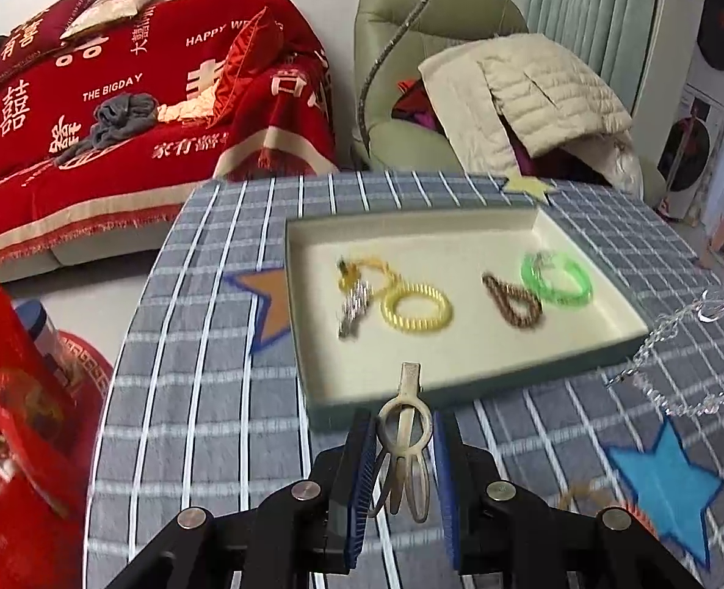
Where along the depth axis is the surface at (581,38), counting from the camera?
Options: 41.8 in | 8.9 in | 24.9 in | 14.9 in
41.8 in
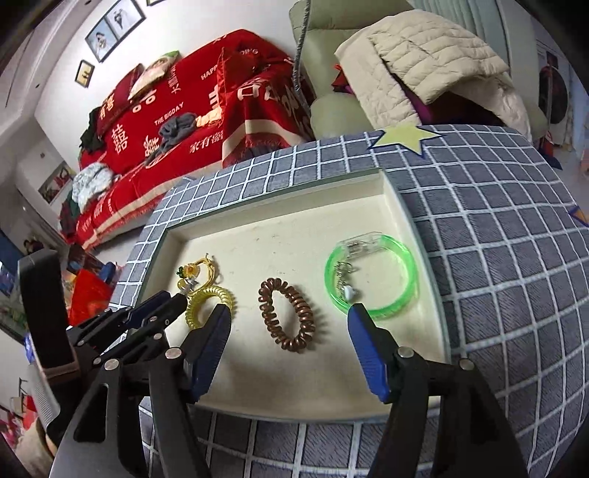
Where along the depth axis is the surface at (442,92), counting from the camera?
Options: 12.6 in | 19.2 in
12.6 in
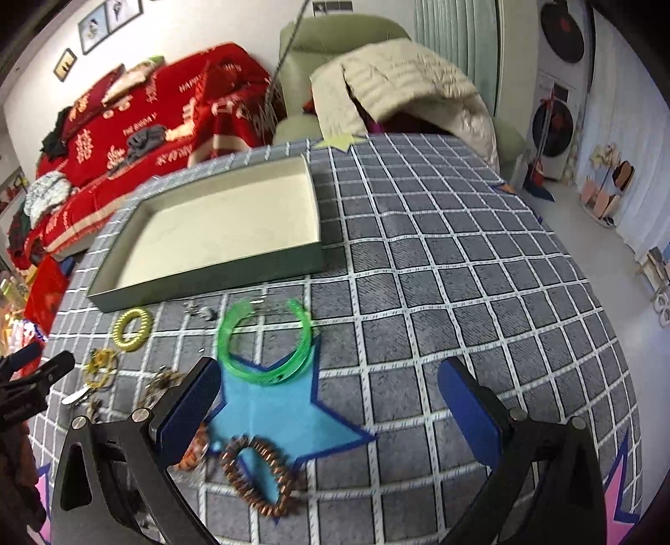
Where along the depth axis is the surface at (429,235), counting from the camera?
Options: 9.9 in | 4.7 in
9.9 in
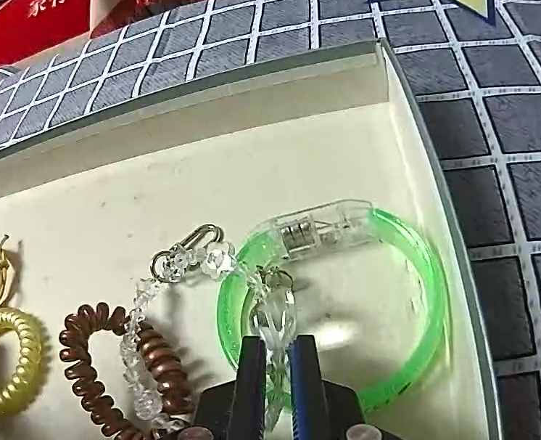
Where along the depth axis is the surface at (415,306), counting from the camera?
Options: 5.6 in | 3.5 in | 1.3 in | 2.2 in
5.6 in
